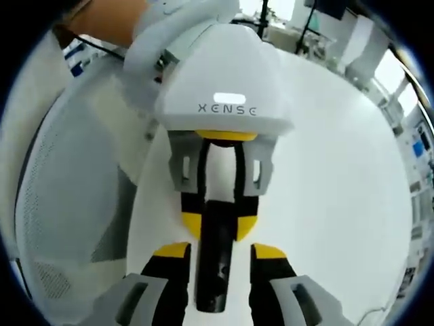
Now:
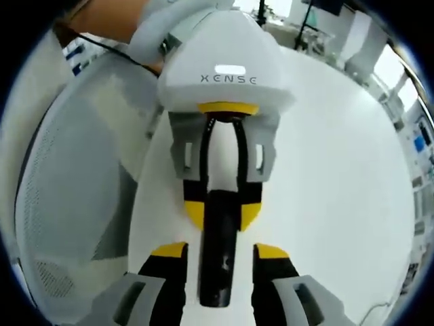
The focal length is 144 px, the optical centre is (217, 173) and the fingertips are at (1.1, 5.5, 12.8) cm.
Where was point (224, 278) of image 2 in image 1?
[220, 285]
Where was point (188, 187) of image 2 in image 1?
[186, 199]
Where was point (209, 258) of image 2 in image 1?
[205, 267]
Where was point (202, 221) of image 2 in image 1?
[199, 231]
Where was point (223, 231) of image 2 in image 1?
[219, 241]
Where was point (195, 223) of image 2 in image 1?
[193, 232]
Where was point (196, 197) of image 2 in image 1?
[194, 209]
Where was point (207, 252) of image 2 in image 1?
[203, 261]
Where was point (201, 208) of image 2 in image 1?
[199, 219]
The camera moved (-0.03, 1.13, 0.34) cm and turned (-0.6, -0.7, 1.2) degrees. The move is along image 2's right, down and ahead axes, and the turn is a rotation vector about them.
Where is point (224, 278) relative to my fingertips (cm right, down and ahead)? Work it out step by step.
Same point in image 1: (220, 285)
Lens distortion: too large to triangulate
Depth by eye ≈ 13.0 cm
Right of the camera ≈ 0.7 cm
Down from the camera ≈ 11.7 cm
From the fingertips = (right, down, depth) - fingertips = (0.7, 11.7, 13.0) - (1.1, 5.5, 12.8) = (-0.4, 6.2, 0.2) cm
Is that point where the fingertips would close? no
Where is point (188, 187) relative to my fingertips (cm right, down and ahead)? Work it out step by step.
Same point in image 1: (186, 199)
Lens distortion: small
With the camera's turn undone = (186, 199) rotated by (0.6, 0.7, -1.2) degrees = (188, 198)
Shift in y = 198 - 187 = 11 px
Pixels from centre = 198 - 173 = 25 px
Depth = (focal length * move down - pixels from centre * move ahead) / shift = (144 * 1.13 - 25 * 0.34) / 11 = (162.72 - 8.5) / 11 = 154.22 / 11 = 14.0 cm
Right of the camera ≈ -3.0 cm
Down from the camera ≈ 1.4 cm
From the fingertips = (right, down, depth) - fingertips = (-3.0, 1.4, 14.0) - (1.1, 5.5, 12.8) = (-4.1, -4.1, 1.2) cm
Is that point where the fingertips would close? no
